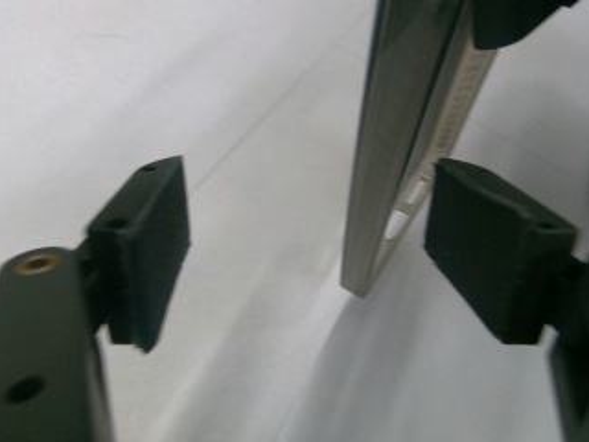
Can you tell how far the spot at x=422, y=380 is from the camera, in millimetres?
173 millimetres.
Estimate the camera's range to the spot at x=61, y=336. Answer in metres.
0.061 metres.
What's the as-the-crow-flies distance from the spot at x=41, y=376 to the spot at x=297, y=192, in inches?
6.4 inches.
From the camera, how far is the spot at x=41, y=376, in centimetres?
5.4 centimetres.
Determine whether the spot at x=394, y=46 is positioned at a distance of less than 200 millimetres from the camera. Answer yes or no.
Yes.
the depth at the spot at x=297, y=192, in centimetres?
20.9 centimetres.
